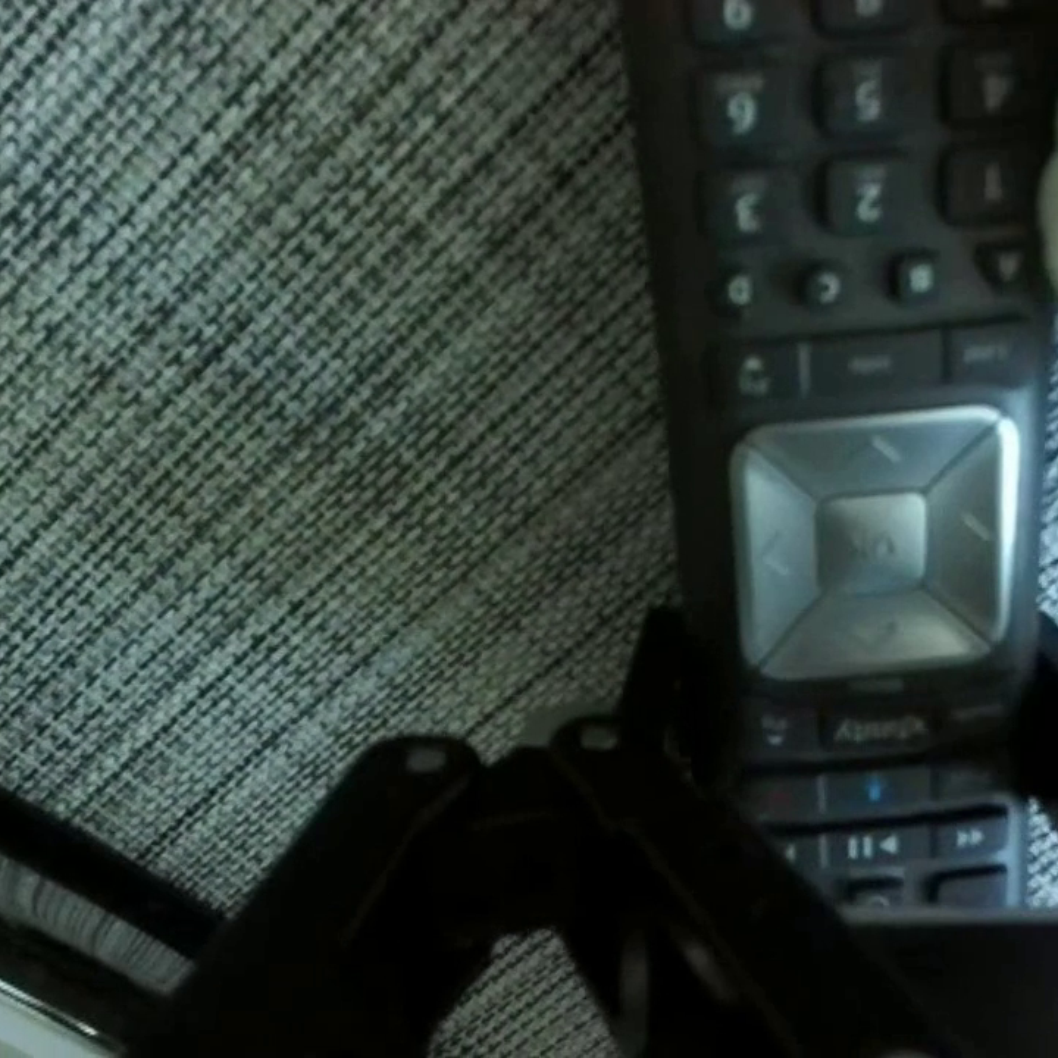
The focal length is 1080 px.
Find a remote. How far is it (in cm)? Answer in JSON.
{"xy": [838, 115], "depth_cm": 11.1}
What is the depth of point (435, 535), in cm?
16.1
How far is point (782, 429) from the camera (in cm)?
12.5
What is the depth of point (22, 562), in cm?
16.1
